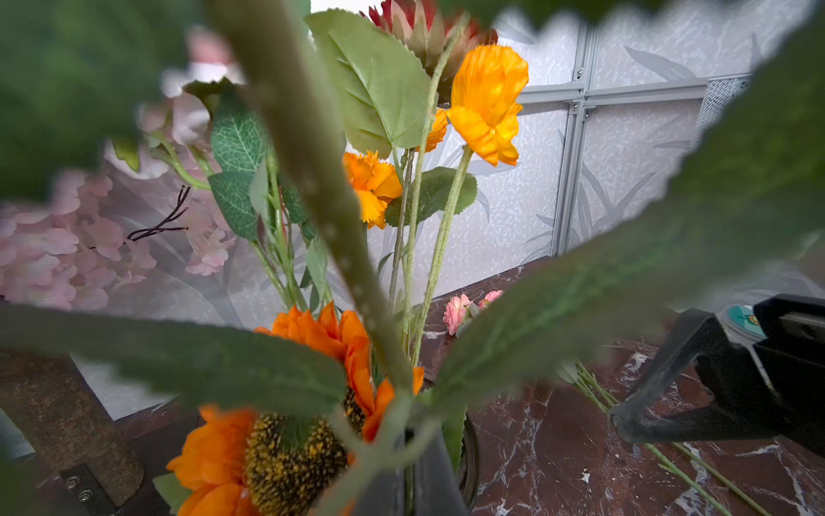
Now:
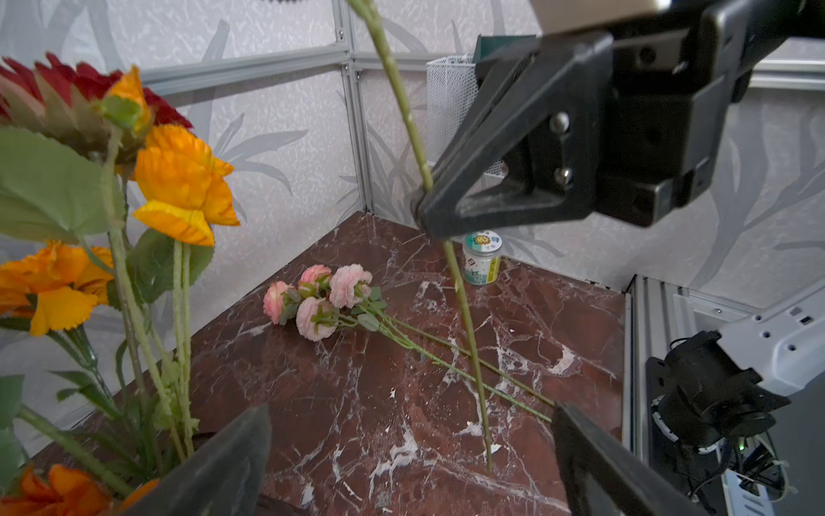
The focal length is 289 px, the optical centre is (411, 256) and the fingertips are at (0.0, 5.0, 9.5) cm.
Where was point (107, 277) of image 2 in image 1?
[394, 195]
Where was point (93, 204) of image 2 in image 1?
[413, 118]
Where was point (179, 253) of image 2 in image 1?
[458, 179]
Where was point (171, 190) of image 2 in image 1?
[485, 90]
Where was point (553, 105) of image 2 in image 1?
out of view
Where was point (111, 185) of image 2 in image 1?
[434, 95]
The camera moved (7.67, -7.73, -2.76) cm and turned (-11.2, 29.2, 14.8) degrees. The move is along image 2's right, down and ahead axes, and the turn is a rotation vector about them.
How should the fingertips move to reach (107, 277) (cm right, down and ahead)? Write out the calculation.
Match in image 1: (394, 195)
Lens distortion: small
Corrected for the turn = (394, 195) rotated by (11.2, -29.2, -14.8) degrees = (190, 143)
Disparity in y = 143 - 277 = -134 px
Pixels from centre = 143 - 256 = -113 px
Depth = (focal length * move down - pixels from centre * move ahead) / disparity = (289 * (-7.73) - (-113) * (-2.76)) / (-134) = (-2233.97 - 311.88) / (-134) = -2545.85 / (-134) = 19.0 cm
Right of the camera = (x - centre x) * depth / focal length = (107 - 411) * 19.0 / 289 = -20.0 cm
Down from the camera = (y - centre y) * depth / focal length = (277 - 256) * 19.0 / 289 = 1.4 cm
From the fingertips = (right, down, depth) - fingertips = (-20.0, 1.4, 19.0) - (0.0, 5.0, 9.5) = (-20.0, -3.6, 9.5) cm
Between the fingers? no
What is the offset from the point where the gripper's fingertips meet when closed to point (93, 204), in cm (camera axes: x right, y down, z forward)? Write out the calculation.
Match in image 1: (413, 118)
Lens distortion: small
Corrected for the turn = (413, 118) rotated by (11.2, -29.2, -14.8) degrees = (180, 31)
Disparity in y = 31 - 204 = -173 px
Pixels from centre = 31 - 256 = -225 px
Depth = (focal length * move down - pixels from centre * move ahead) / disparity = (289 * (-7.73) - (-225) * (-2.76)) / (-173) = (-2233.97 - 621) / (-173) = -2854.97 / (-173) = 16.5 cm
Right of the camera: about -18.2 cm
Down from the camera: about -2.8 cm
From the fingertips = (right, down, depth) - fingertips = (-18.2, -2.8, 16.5) - (0.0, 5.0, 9.5) = (-18.2, -7.8, 7.0) cm
Between the fingers? no
